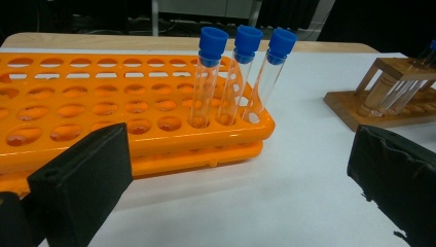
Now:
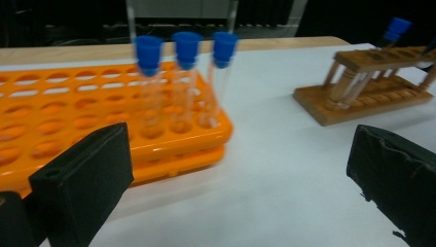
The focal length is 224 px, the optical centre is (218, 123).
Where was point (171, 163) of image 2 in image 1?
[211, 153]
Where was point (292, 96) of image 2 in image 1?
[323, 99]
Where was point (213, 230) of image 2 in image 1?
[249, 222]
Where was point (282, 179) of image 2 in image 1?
[315, 180]
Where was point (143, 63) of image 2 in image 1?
[206, 53]
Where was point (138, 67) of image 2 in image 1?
[197, 57]
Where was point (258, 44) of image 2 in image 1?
hidden
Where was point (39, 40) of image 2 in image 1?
[66, 28]
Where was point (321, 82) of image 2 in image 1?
[354, 88]
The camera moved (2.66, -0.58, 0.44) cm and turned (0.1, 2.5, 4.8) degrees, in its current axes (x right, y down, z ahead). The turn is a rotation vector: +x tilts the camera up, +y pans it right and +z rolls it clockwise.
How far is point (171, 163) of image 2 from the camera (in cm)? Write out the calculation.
In image 1: (211, 153)
Lens distortion: small
Without the rotation = (211, 153) rotated by (-0.1, -2.5, -4.8) degrees = (204, 154)
Parallax in x = 204 - 171 = 33 px
Pixels from centre = 204 - 218 = -14 px
Depth = (focal length * move right - pixels from centre * move ahead) / parallax = (224 * 2.66 - (-14) * 0.44) / 33 = (595.84 - (-6.16)) / 33 = 602 / 33 = 18.2 cm
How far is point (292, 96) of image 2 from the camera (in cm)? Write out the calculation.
In image 1: (323, 99)
Lens distortion: small
Without the rotation = (323, 99) rotated by (-0.1, -2.5, -4.8) degrees = (309, 92)
Parallax in x = 309 - 292 = 17 px
Pixels from centre = 309 - 218 = 91 px
Depth = (focal length * move right - pixels from centre * move ahead) / parallax = (224 * 2.66 - 91 * 0.44) / 17 = (595.84 - 40.04) / 17 = 555.8 / 17 = 32.7 cm
